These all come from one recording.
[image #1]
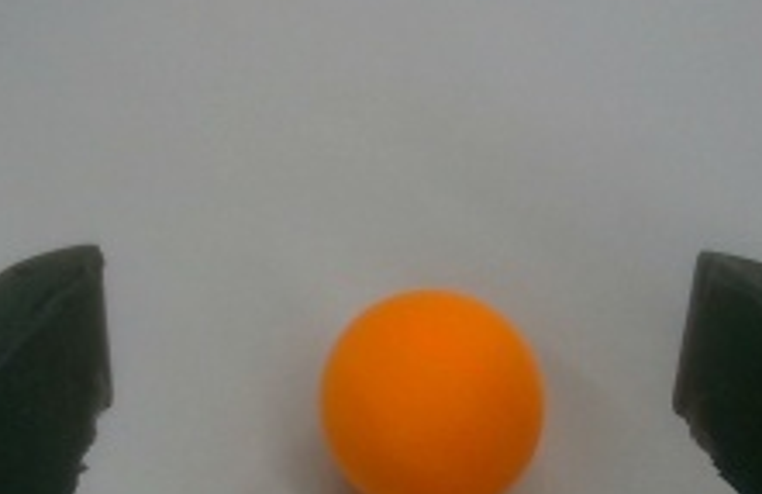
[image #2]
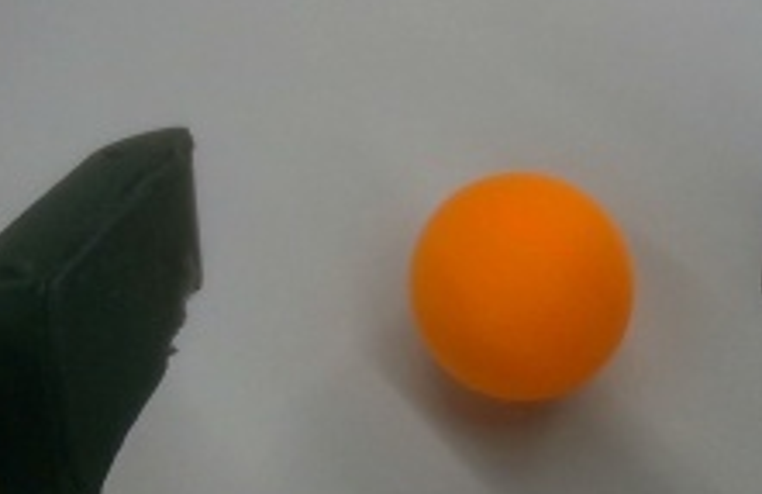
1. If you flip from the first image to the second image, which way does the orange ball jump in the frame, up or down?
up
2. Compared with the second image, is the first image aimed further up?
yes
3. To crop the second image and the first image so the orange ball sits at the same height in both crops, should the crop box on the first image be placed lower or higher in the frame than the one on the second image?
lower
